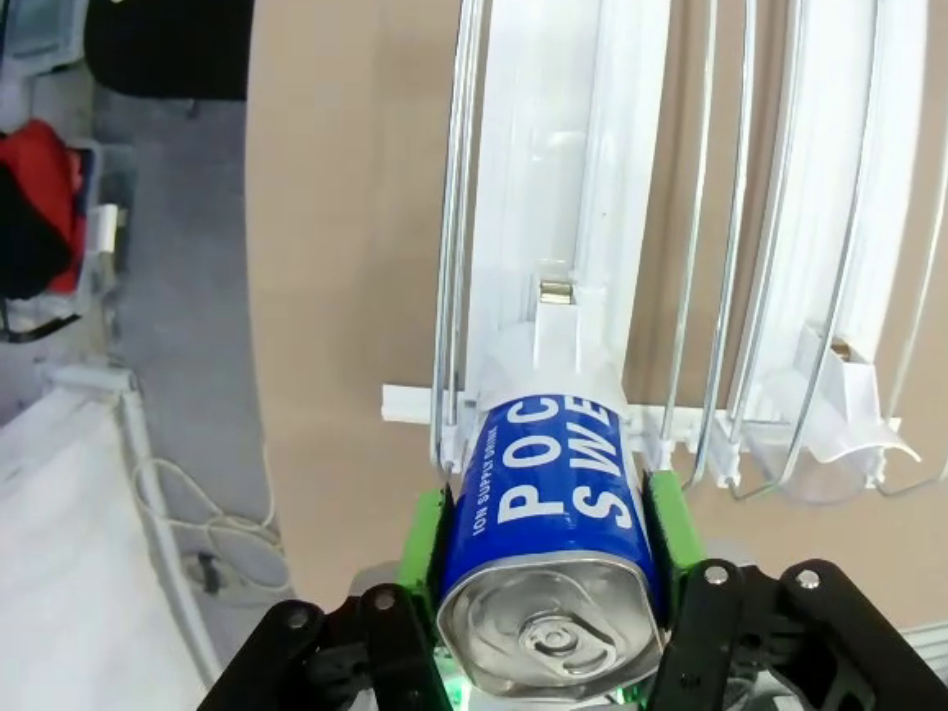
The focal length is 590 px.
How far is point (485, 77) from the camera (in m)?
0.203
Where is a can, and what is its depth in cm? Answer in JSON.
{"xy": [547, 605], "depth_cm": 10.4}
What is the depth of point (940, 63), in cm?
19.7
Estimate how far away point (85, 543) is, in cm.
111.0
